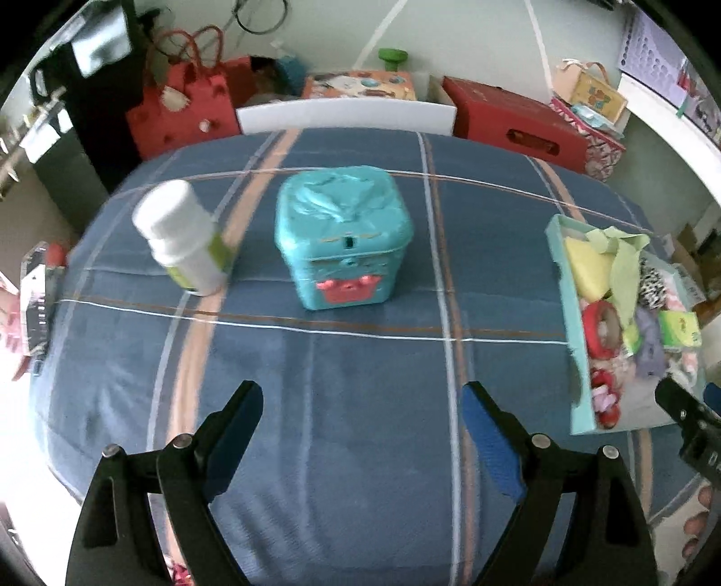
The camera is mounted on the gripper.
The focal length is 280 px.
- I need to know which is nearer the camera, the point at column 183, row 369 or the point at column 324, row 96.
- the point at column 183, row 369
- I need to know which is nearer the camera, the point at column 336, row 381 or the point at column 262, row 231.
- the point at column 336, row 381
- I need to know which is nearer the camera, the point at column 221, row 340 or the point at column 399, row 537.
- the point at column 399, row 537
